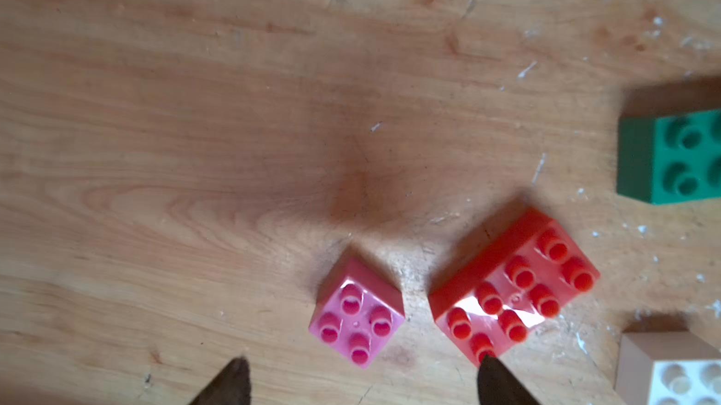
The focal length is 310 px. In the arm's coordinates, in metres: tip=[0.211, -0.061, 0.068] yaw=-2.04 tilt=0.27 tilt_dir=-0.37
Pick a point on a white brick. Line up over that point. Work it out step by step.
White brick: at (676, 388)
Where the gripper would land: (361, 305)
Offset right in the image ≈ 0.134 m
Offset up in the image ≈ -0.034 m
Image right, in the arm's axes = (cos(yaw), sin(yaw)) = (cos(-2.04), sin(-2.04)) = (-0.452, -0.892)
Image up, in the arm's axes = (-sin(yaw), cos(yaw)) = (0.892, -0.452)
Move = offset right * image right + offset up * image up = 0.134 * (-0.452, -0.892) + (-0.034) * (0.892, -0.452) = (-0.091, -0.104) m
New position = tip + move = (0.211, -0.061) + (-0.091, -0.104) = (0.120, -0.165) m
Distance to move = sqrt((-0.091)^2 + (-0.104)^2) = 0.138 m
Already lined up (within 0.02 m)? 0.138 >= 0.02, so no
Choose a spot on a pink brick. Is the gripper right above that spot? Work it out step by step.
Pink brick: at (357, 312)
Where the gripper would land: (361, 305)
Offset right in the image ≈ -0.002 m
Offset up in the image ≈ -0.002 m
Image right, in the arm's axes = (cos(yaw), sin(yaw)) = (cos(-2.04), sin(-2.04)) = (-0.452, -0.892)
Image up, in the arm's axes = (-sin(yaw), cos(yaw)) = (0.892, -0.452)
Move = offset right * image right + offset up * image up = -0.002 * (-0.452, -0.892) + (-0.002) * (0.892, -0.452) = (-0.001, 0.003) m
New position = tip + move = (0.211, -0.061) + (-0.001, 0.003) = (0.210, -0.058) m
Distance to move = sqrt((-0.001)^2 + 0.003^2) = 0.003 m
Lined up (within 0.02 m)? 0.003 < 0.02, so yes
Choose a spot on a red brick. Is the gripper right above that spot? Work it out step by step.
Red brick: at (514, 283)
Where the gripper would land: (361, 305)
Offset right in the image ≈ 0.062 m
Offset up in the image ≈ 0.010 m
Image right, in the arm's axes = (cos(yaw), sin(yaw)) = (cos(-2.04), sin(-2.04)) = (-0.452, -0.892)
Image up, in the arm's axes = (-sin(yaw), cos(yaw)) = (0.892, -0.452)
Move = offset right * image right + offset up * image up = 0.062 * (-0.452, -0.892) + 0.010 * (0.892, -0.452) = (-0.019, -0.060) m
New position = tip + move = (0.211, -0.061) + (-0.019, -0.060) = (0.192, -0.121) m
Distance to move = sqrt((-0.019)^2 + (-0.060)^2) = 0.063 m
Lined up (within 0.02 m)? 0.063 >= 0.02, so no
